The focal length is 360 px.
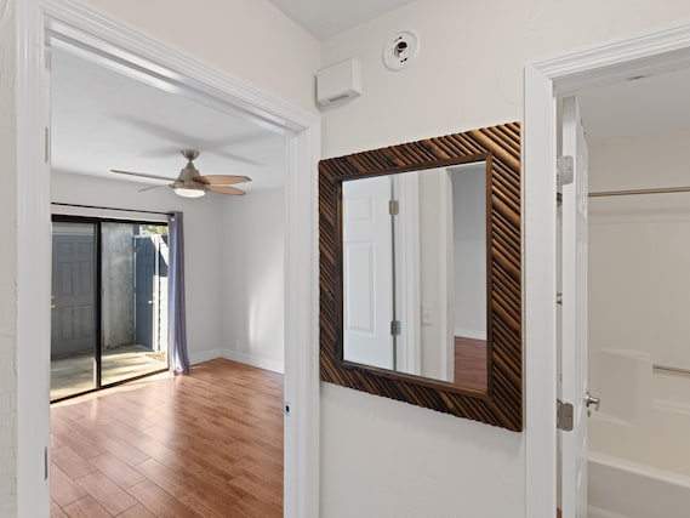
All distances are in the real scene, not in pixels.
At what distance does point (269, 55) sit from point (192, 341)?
4.71 meters

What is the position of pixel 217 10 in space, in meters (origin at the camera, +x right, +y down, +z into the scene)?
(-0.40, -0.77, 1.13)

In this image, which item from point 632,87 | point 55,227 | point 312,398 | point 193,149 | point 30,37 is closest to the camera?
point 30,37

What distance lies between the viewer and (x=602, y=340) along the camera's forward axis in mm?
2747

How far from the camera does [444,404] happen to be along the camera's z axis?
48.3 inches

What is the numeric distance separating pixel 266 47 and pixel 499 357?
131 cm

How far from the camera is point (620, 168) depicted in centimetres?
266

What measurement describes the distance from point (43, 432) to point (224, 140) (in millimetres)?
2478

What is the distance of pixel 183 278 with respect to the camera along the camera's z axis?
4.86 metres

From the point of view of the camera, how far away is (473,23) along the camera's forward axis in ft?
3.89

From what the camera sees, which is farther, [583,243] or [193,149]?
[193,149]

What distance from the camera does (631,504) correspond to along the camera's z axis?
205cm

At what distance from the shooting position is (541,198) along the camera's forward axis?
107cm

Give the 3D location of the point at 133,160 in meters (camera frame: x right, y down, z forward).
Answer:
(-2.03, -0.94, 3.47)

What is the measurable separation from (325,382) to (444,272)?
0.69 m

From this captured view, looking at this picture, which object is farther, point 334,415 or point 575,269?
point 334,415

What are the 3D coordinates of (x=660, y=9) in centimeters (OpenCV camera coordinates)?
(79, -63, 93)

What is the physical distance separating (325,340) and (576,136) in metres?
1.17

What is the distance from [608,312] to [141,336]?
16.8 feet

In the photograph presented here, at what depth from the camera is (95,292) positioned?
13.7 ft

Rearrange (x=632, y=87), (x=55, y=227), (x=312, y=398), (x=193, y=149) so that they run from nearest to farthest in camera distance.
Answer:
(x=312, y=398)
(x=632, y=87)
(x=193, y=149)
(x=55, y=227)

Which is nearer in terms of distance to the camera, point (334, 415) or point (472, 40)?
point (472, 40)

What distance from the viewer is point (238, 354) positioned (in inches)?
212
